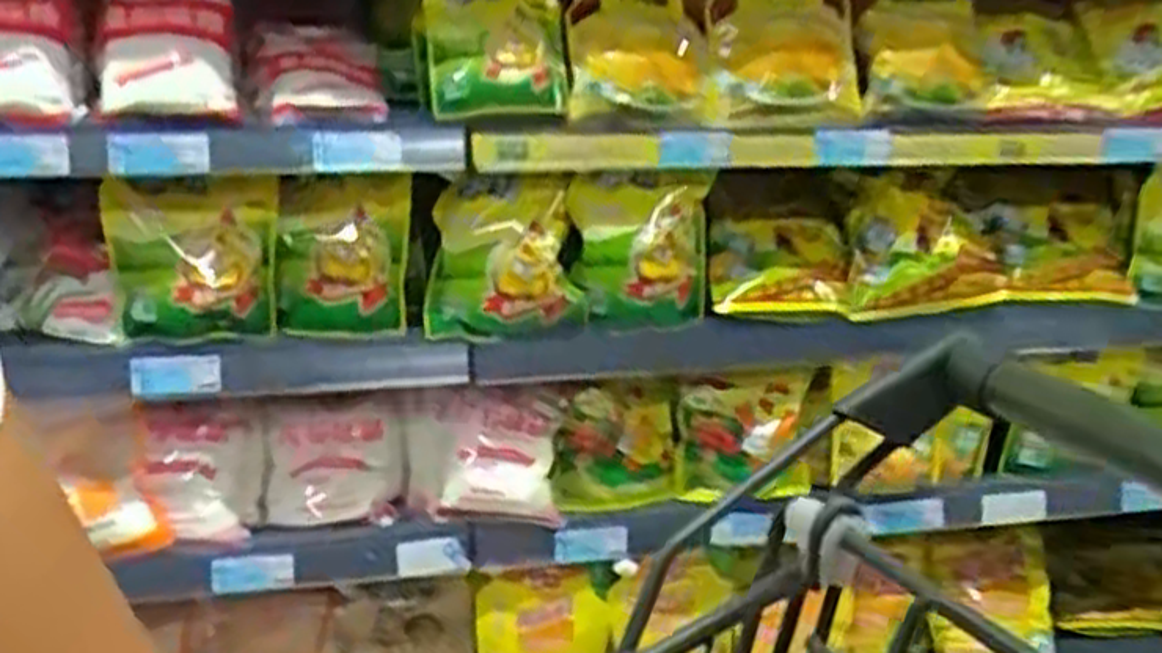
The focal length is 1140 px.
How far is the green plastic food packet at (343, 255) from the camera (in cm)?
112.9
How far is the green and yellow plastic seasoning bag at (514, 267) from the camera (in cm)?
116.5
